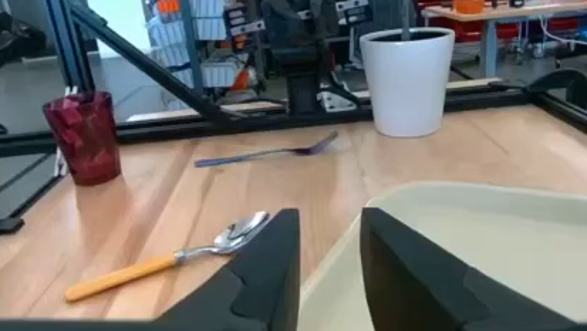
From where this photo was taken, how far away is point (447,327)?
6.2 centimeters
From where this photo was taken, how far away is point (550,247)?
38.6 centimeters
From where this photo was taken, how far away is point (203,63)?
295.6 centimeters
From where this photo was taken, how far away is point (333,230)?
44.7 centimeters
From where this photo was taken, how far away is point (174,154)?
70.1 centimeters
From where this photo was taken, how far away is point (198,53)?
290.7 centimeters
